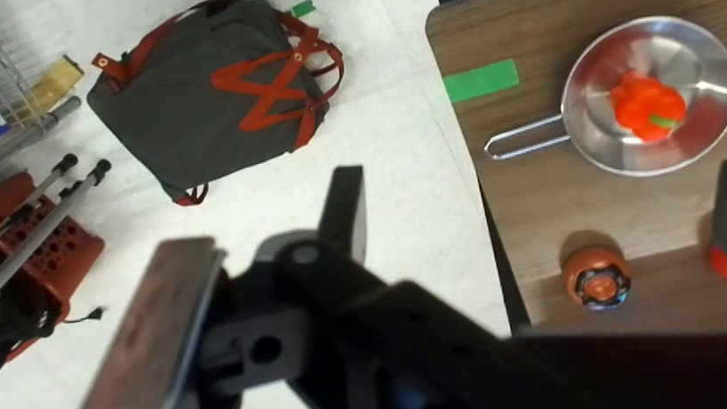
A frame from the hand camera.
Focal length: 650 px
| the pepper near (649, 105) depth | 50.8 centimeters |
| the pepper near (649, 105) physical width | 5.6 centimeters |
